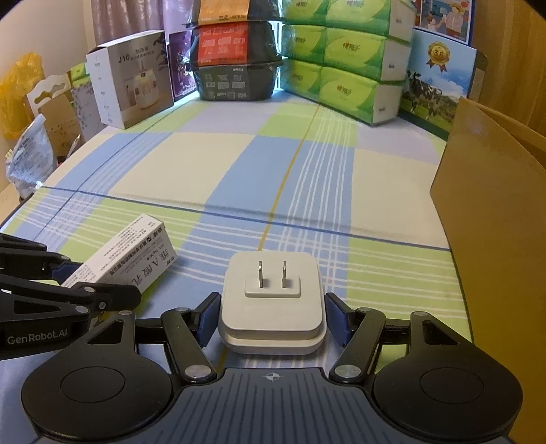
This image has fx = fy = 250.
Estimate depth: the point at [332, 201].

I'd say 0.259 m.

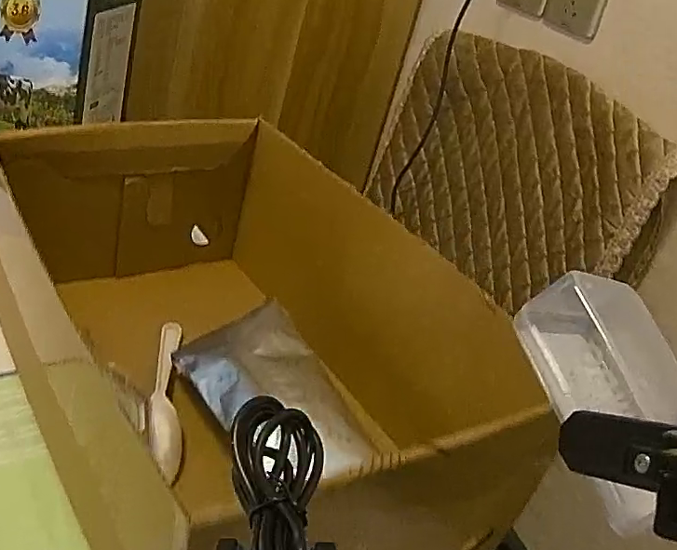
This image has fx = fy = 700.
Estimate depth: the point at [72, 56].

I'd say 0.601 m.

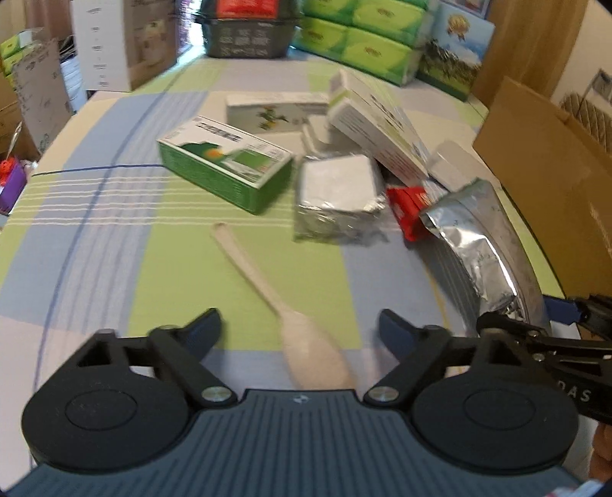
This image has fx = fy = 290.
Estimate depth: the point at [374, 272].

I'd say 0.207 m.

